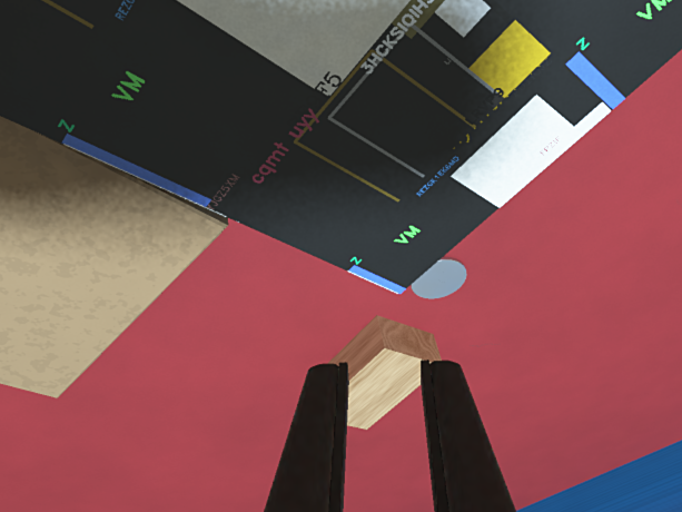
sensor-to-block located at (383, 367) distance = 26.4 centimeters
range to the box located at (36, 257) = 17.8 centimeters
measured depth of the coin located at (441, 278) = 25.2 centimeters
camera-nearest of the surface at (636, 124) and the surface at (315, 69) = the surface at (315, 69)
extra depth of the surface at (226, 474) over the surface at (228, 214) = 18.5 centimeters
